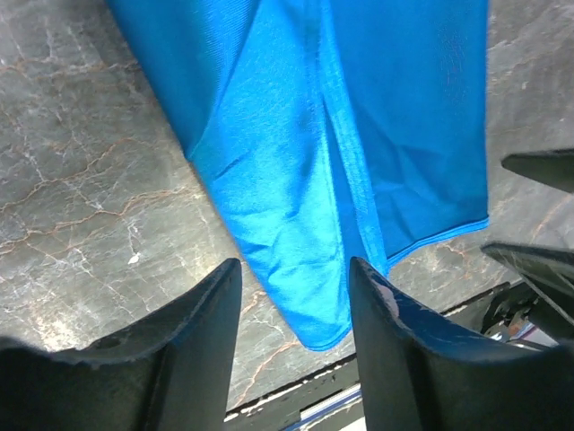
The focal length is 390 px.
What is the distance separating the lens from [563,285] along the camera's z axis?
0.759 ft

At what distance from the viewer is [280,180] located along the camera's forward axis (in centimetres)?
18.2

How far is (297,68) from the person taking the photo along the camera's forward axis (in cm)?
15.6

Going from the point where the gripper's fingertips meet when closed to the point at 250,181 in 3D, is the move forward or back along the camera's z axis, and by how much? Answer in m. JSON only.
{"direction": "forward", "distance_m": 0.025}

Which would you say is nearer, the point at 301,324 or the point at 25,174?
the point at 25,174

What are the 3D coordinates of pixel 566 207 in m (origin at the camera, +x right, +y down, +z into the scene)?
(0.305, -0.008, 0.410)

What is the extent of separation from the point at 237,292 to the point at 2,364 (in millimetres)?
102

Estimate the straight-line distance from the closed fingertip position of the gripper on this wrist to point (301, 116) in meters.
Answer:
0.066

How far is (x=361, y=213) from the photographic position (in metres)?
0.229

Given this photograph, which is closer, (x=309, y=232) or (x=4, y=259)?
(x=4, y=259)

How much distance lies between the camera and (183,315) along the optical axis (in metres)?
0.090

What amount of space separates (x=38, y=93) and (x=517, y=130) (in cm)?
29.9

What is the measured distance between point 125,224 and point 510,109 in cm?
25.9

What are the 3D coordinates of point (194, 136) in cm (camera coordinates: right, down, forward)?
(-3.5, -2.9, 14.7)

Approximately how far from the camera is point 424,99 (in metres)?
0.208

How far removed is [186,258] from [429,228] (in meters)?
0.170

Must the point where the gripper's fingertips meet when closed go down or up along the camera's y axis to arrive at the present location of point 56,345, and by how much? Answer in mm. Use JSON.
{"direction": "down", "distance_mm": 42}

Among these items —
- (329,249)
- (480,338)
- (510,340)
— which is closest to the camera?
(480,338)

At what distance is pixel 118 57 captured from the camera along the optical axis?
0.137m

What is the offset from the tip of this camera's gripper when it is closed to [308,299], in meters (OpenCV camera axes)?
(0.010, 0.032, 0.088)

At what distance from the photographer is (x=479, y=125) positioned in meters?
0.231

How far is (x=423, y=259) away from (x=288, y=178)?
181 millimetres

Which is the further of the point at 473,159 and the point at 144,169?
the point at 473,159

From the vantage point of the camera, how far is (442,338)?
7.3cm

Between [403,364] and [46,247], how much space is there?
0.148 meters

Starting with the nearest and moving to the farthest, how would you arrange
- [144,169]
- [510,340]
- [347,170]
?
[144,169]
[347,170]
[510,340]

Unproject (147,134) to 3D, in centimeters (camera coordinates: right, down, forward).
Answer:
(-5.5, -3.2, 15.5)
